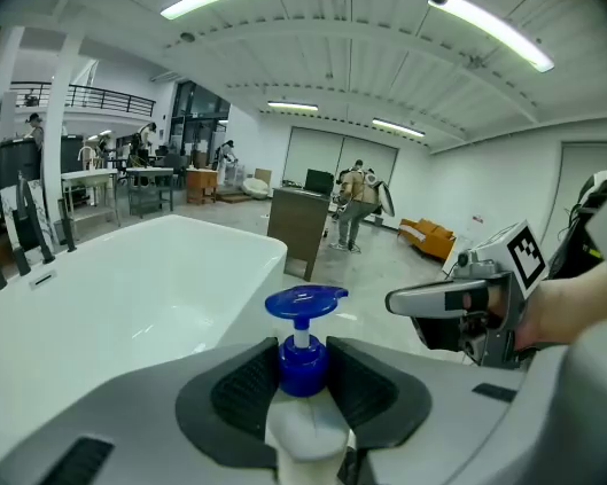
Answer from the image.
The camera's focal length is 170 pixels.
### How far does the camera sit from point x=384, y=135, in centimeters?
approx. 472cm

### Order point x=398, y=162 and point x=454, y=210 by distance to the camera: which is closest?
point x=454, y=210

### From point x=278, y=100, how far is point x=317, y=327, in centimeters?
approx. 506cm

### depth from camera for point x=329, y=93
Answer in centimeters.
approx. 311cm

